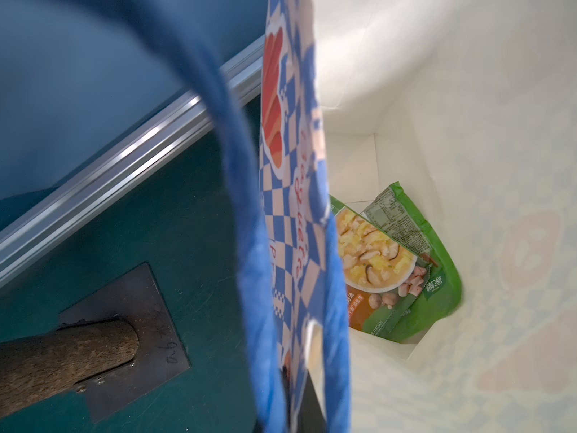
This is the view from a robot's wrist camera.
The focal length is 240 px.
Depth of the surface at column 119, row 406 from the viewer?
31 cm
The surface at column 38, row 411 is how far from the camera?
32 cm
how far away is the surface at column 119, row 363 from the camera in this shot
28 cm
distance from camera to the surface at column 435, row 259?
24 cm
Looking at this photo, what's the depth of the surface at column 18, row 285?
35 cm
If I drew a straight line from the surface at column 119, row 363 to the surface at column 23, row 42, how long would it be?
30 cm
